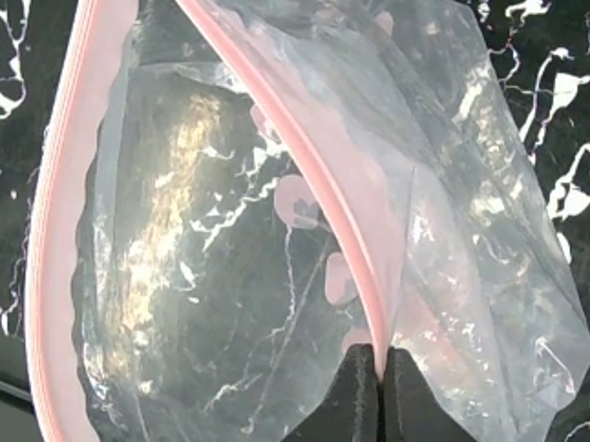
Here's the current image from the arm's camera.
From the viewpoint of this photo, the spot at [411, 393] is 111 mm away.
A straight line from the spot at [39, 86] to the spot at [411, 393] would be 375 mm long.
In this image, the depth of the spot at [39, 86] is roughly 434 mm.
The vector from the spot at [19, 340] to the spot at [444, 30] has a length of 310 mm.
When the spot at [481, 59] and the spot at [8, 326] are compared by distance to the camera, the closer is the spot at [481, 59].
